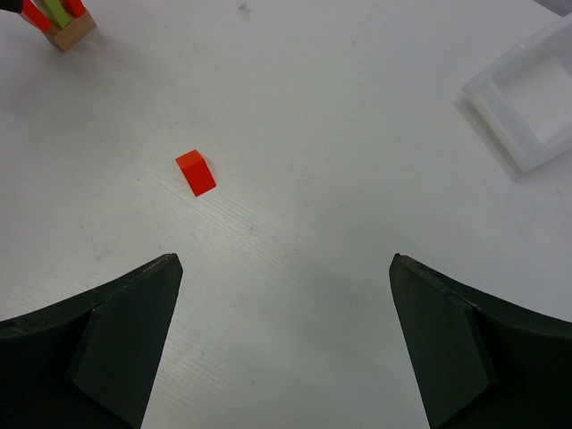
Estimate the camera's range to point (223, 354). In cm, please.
Approx. 33.4 cm
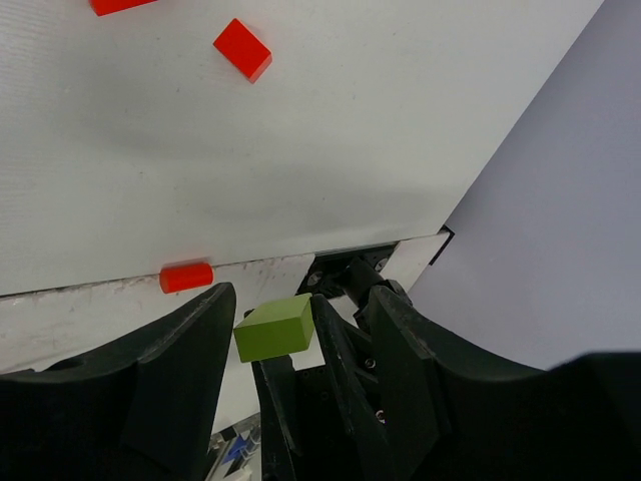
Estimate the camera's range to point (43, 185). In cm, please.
Approx. 27.5 cm
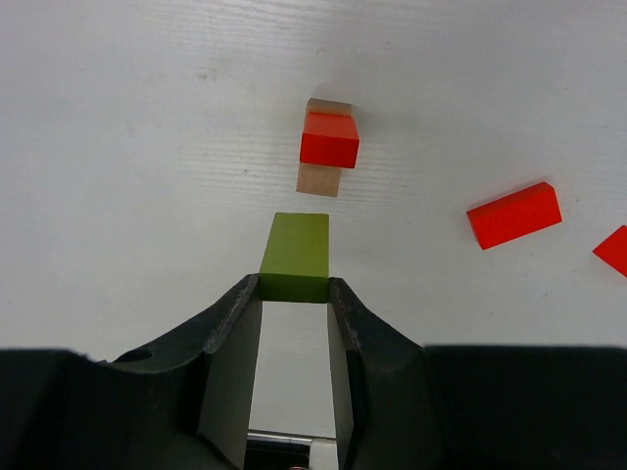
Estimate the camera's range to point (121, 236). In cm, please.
Approx. 27.8 cm
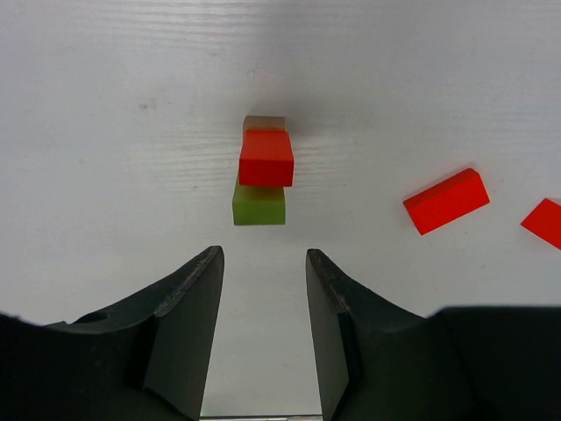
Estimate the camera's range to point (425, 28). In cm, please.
Approx. 19.0 cm
